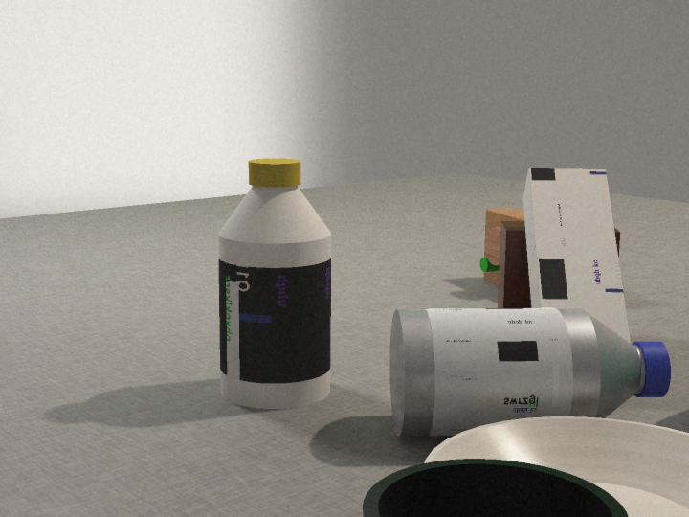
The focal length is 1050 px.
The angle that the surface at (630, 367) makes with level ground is 72 degrees.
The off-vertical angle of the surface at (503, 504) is 1 degree.
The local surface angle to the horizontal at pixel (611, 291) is 42 degrees.
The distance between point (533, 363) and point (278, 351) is 15 cm.
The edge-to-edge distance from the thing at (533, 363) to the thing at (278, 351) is 4 cm.
